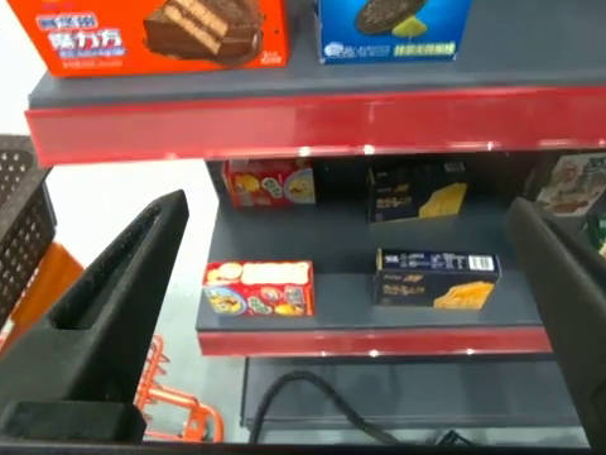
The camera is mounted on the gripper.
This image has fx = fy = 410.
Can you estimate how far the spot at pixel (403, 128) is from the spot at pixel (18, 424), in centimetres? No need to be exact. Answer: Around 25 centimetres, point to point.
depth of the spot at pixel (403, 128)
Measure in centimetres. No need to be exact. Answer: I'd estimate 27 centimetres.
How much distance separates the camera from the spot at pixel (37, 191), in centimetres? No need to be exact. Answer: 33 centimetres from the camera.
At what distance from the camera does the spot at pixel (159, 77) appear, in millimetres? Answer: 286 millimetres.
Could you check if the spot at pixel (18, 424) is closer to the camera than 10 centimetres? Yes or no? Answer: yes
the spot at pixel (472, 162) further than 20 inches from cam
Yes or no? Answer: yes
